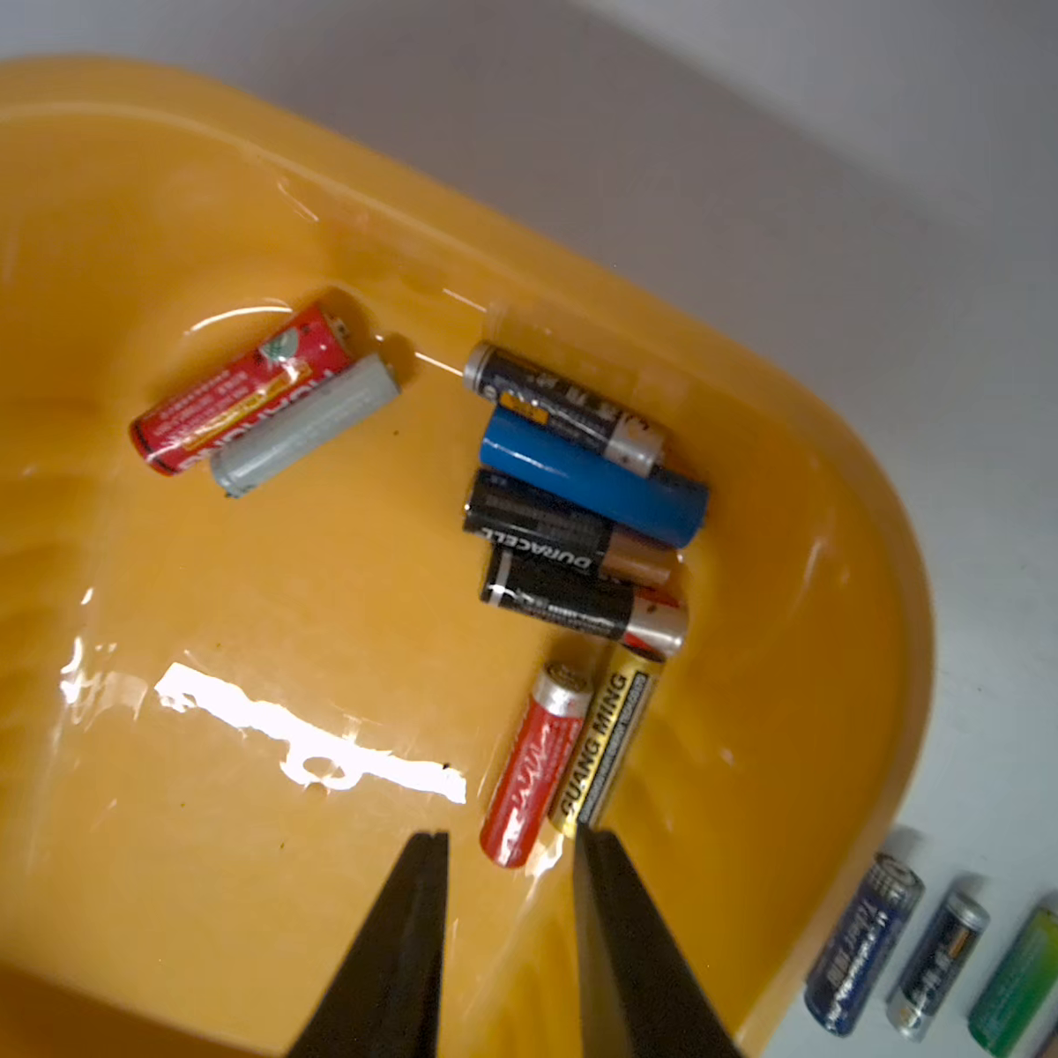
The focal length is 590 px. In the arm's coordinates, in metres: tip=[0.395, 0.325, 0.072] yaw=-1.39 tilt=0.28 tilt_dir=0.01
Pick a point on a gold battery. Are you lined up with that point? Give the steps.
Gold battery: pixel (630, 674)
Where the gripper would land: (494, 698)
Offset right in the picture ≈ 0.032 m
Offset up in the picture ≈ 0.009 m
Picture right, in the arm's axes = (cos(yaw), sin(yaw)) = (cos(-1.39), sin(-1.39)) = (0.180, -0.984)
Picture up, in the arm's axes = (-sin(yaw), cos(yaw)) = (0.984, 0.180)
Move = offset right × picture right + offset up × picture up = 0.032 × (0.180, -0.984) + 0.009 × (0.984, 0.180) = (0.015, -0.030) m
New position = tip + move = (0.395, 0.325) + (0.015, -0.030) = (0.410, 0.295) m
Distance to move = √(0.015² + (-0.030)²) = 0.034 m
Lined up (within 0.02 m)? 0.034 ≥ 0.02, so no
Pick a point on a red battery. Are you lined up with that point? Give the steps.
Red battery: pixel (284, 368)
Where the gripper would land: (494, 698)
Offset right in the picture ≈ -0.044 m
Offset up in the picture ≈ 0.074 m
Picture right, in the arm's axes = (cos(yaw), sin(yaw)) = (cos(-1.39), sin(-1.39)) = (0.180, -0.984)
Picture up, in the arm's axes = (-sin(yaw), cos(yaw)) = (0.984, 0.180)
Move = offset right × picture right + offset up × picture up = -0.044 × (0.180, -0.984) + 0.074 × (0.984, 0.180) = (0.065, 0.057) m
New position = tip + move = (0.395, 0.325) + (0.065, 0.057) = (0.460, 0.382) m
Distance to move = √(0.065² + 0.057²) = 0.086 m
Lined up (within 0.02 m)? 0.086 ≥ 0.02, so no
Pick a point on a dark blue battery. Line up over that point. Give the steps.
Dark blue battery: pixel (877, 912)
Where the gripper would land: (494, 698)
Offset right in the picture ≈ 0.104 m
Offset up in the picture ≈ -0.058 m
Picture right, in the arm's axes = (cos(yaw), sin(yaw)) = (cos(-1.39), sin(-1.39)) = (0.180, -0.984)
Picture up, in the arm's axes = (-sin(yaw), cos(yaw)) = (0.984, 0.180)
Move = offset right × picture right + offset up × picture up = 0.104 × (0.180, -0.984) + (-0.058) × (0.984, 0.180) = (-0.038, -0.113) m
New position = tip + move = (0.395, 0.325) + (-0.038, -0.113) = (0.357, 0.212) m
Distance to move = √((-0.038)² + (-0.113)²) = 0.119 m
Lined up before the move (within 0.02 m)? 0.119 ≥ 0.02, so no
